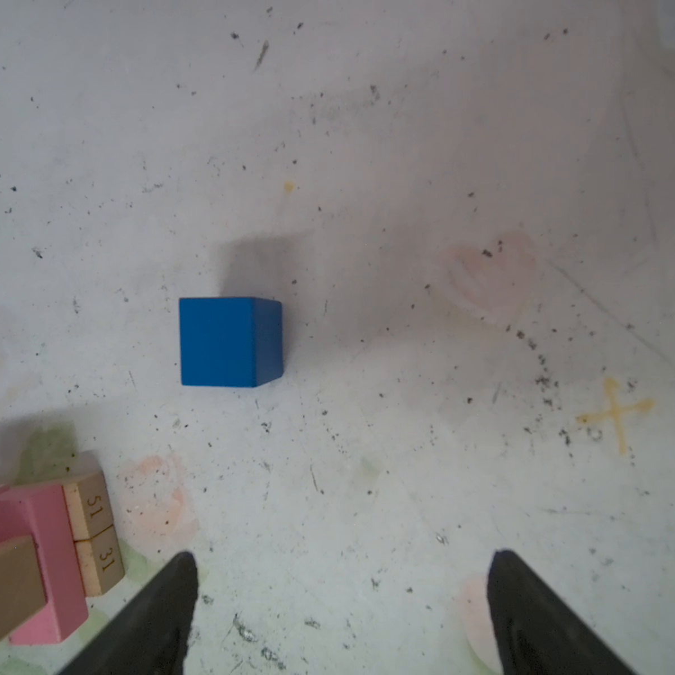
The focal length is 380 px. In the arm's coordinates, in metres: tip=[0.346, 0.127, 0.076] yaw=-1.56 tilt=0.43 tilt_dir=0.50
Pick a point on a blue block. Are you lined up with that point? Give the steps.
Blue block: pixel (231, 342)
Where the gripper would land: (373, 472)
Offset right in the picture ≈ -0.047 m
Offset up in the picture ≈ 0.053 m
Picture right, in the arm's axes = (cos(yaw), sin(yaw)) = (cos(-1.56), sin(-1.56)) = (0.011, -1.000)
Picture up, in the arm's axes = (-sin(yaw), cos(yaw)) = (1.000, 0.011)
Move = offset right * picture right + offset up * picture up = -0.047 * (0.011, -1.000) + 0.053 * (1.000, 0.011) = (0.052, 0.048) m
Target = tip + move = (0.346, 0.127) + (0.052, 0.048) = (0.398, 0.175) m
Distance to move = sqrt(0.052^2 + 0.048^2) = 0.071 m
Lined up (within 0.02 m)? 0.071 >= 0.02, so no
